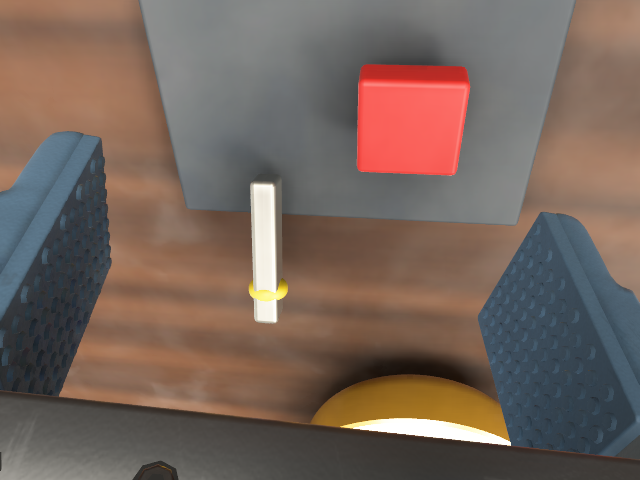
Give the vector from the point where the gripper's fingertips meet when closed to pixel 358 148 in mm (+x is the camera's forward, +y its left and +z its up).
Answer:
(55, -14, 30)

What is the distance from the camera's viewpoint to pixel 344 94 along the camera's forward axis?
0.649 feet

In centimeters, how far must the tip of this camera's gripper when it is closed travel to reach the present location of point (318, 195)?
9.8

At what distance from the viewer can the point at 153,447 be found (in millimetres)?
61

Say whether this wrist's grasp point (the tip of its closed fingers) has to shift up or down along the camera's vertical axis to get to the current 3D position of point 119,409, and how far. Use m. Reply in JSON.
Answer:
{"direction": "down", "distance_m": 0.020}

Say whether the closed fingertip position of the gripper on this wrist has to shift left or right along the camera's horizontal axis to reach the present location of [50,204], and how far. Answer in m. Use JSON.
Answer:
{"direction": "left", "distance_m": 0.045}

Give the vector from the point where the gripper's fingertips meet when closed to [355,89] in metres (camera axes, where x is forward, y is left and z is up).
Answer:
(0.065, -0.013, 0.053)

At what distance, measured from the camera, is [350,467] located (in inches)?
2.51

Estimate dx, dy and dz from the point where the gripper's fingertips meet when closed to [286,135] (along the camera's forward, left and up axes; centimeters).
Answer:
(8.0, 1.2, 3.9)

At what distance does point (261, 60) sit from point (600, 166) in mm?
135

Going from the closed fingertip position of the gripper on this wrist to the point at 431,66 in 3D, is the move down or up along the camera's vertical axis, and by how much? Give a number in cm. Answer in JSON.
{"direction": "up", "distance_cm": 5.5}

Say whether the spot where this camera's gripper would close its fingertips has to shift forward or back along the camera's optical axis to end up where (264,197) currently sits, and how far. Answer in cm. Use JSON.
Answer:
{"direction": "forward", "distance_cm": 7.7}

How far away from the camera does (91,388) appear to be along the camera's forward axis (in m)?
0.36

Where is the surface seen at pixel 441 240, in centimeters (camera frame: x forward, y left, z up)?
(24.9, -5.4, 0.0)

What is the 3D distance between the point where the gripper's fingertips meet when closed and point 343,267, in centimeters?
13.7

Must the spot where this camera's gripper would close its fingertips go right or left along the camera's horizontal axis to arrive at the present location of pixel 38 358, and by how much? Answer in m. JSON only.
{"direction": "left", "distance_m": 0.047}

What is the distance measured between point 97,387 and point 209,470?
33.7 cm

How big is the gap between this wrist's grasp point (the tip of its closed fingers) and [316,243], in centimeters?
12.7

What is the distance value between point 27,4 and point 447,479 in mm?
212

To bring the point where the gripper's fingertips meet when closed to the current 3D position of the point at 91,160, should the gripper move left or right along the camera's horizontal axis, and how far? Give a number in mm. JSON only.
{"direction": "left", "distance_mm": 43}
